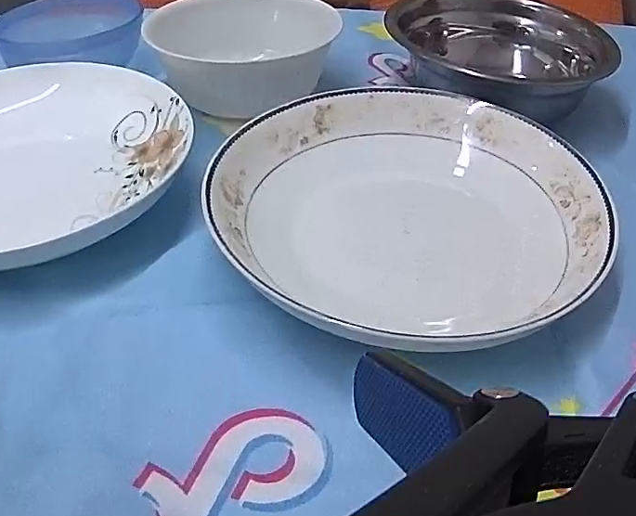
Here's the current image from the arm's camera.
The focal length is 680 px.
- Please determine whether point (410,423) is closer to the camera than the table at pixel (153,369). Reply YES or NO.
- YES
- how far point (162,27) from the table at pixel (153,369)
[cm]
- roughly 23.7 cm
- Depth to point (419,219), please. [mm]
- roughly 320 mm
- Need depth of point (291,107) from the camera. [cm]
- roughly 34.1 cm
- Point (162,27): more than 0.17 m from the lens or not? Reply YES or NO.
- YES
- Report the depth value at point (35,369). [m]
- roughly 0.241 m
